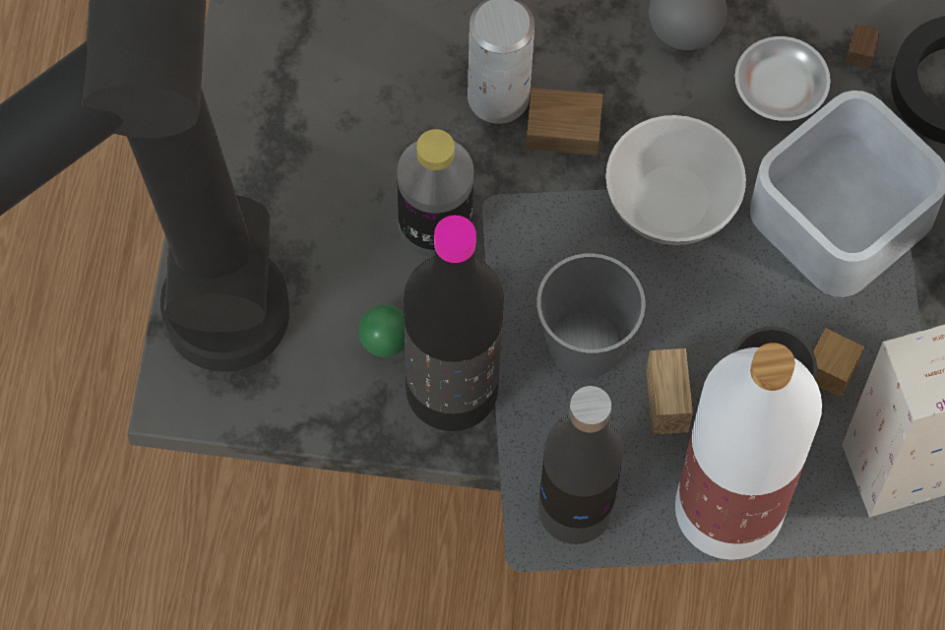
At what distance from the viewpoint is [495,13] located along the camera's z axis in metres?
2.24

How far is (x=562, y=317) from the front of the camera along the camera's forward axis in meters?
2.27

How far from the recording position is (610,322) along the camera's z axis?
7.471 feet

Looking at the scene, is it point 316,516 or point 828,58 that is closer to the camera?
point 828,58

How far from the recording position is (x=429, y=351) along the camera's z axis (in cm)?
209.8

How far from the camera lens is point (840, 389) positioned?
2.25m

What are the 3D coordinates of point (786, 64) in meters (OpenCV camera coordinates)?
(0.270, -0.216, 2.376)

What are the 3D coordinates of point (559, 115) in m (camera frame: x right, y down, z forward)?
(0.074, -0.168, 2.328)

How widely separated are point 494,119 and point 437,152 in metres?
0.17

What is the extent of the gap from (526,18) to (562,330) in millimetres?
258

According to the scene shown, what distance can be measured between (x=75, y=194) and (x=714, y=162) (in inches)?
47.69

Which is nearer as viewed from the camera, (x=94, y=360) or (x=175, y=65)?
(x=175, y=65)

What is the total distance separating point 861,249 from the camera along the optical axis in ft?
7.58

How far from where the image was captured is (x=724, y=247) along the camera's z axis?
231.1 cm

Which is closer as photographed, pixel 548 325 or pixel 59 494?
pixel 548 325

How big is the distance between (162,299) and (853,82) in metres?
0.62

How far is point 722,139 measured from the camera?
230.2cm
